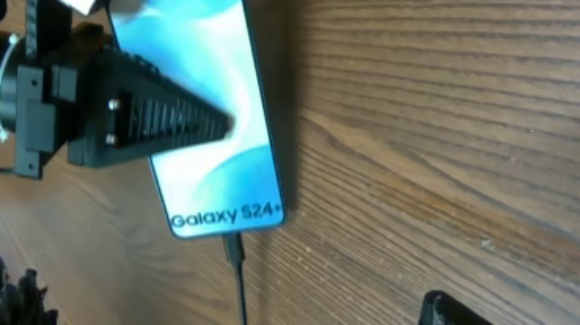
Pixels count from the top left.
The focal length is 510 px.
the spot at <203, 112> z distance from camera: 10.9 inches
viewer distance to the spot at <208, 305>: 16.0 inches
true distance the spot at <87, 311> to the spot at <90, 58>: 16.6 inches
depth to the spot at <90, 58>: 9.7 inches
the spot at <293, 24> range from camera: 12.3 inches
